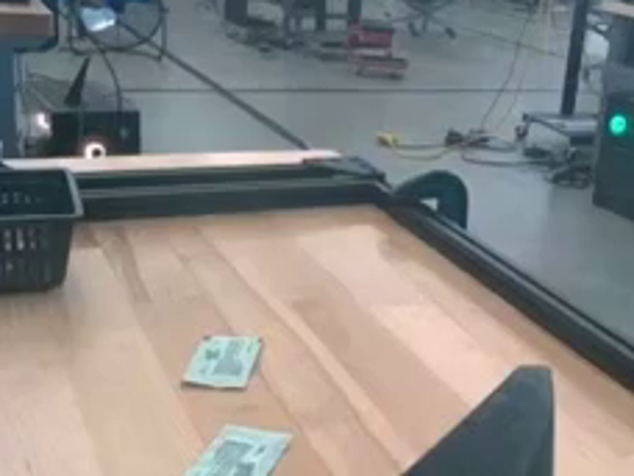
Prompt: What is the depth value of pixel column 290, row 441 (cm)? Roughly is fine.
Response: 46 centimeters

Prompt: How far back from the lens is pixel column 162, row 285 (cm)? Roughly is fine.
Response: 65 centimeters

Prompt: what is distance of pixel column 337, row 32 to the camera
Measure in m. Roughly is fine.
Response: 4.94 meters

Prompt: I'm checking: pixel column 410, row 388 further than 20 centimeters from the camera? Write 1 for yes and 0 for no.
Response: 1

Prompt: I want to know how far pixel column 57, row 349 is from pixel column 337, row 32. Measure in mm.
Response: 4549 millimeters

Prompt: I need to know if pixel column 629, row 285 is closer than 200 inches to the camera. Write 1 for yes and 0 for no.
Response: 1

